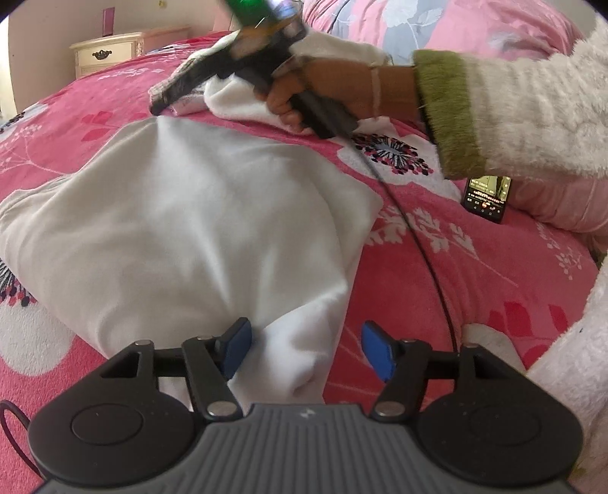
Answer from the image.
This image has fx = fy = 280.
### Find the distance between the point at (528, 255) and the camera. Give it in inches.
13.6

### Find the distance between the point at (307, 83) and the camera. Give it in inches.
7.9

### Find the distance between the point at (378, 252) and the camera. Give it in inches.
10.3

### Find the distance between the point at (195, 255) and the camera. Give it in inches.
7.1

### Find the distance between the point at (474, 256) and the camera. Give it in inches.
11.9

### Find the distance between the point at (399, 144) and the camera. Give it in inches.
17.8

